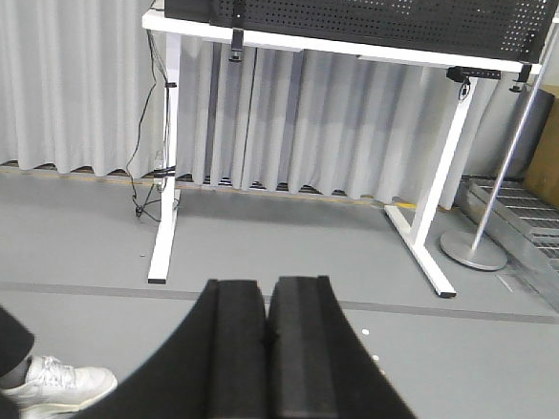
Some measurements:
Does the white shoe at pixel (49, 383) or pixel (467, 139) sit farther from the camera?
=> pixel (467, 139)
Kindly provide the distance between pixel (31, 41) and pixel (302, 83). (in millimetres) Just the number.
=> 1127
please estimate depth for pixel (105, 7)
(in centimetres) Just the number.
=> 183.8
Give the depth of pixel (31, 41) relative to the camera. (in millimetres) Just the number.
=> 1876
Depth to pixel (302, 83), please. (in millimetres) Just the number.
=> 2040
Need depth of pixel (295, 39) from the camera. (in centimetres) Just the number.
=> 129.0
